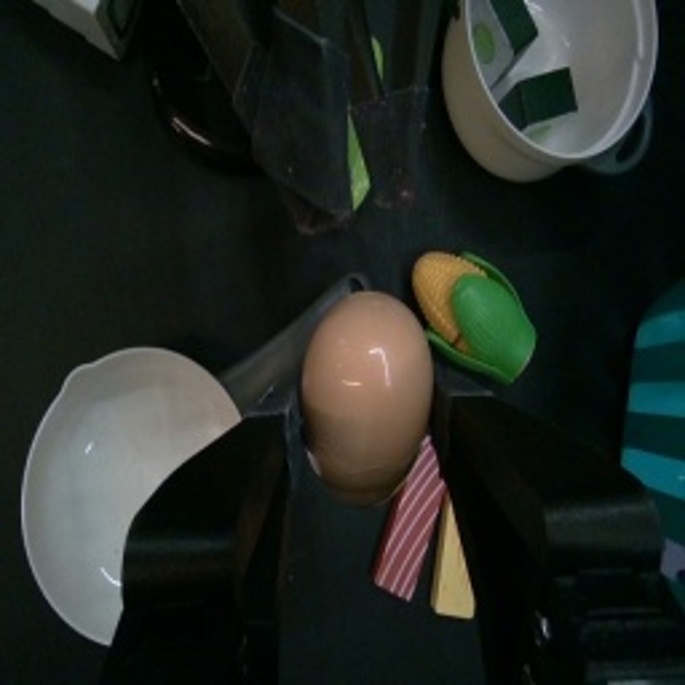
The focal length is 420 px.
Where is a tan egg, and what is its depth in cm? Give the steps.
Location: (365, 386)
Edge pixels: (303, 397), (432, 397)
Span in the image = 432 - 303 = 129 px
True span ≈ 3.7 cm
Depth = focal length * true span / span in the image = 420 * 3.7 / 129 = 12.0 cm
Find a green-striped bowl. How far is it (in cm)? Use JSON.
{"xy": [659, 400], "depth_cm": 27.2}
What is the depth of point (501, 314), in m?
0.247
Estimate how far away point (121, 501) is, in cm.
24.4
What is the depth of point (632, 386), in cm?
30.1
